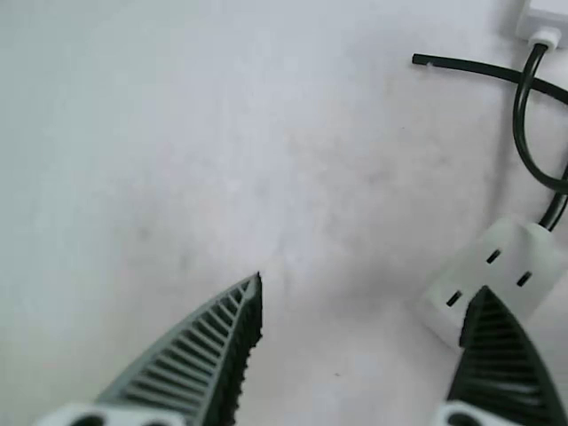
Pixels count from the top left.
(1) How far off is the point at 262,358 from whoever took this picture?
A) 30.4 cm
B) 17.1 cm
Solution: B)
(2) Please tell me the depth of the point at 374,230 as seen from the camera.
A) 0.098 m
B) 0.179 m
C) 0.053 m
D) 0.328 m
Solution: B)
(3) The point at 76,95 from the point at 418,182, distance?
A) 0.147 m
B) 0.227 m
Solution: B)
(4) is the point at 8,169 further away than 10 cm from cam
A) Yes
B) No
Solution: A)
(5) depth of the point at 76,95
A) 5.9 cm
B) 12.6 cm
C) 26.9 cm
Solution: C)
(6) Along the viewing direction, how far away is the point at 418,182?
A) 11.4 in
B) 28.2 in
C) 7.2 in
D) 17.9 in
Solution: C)
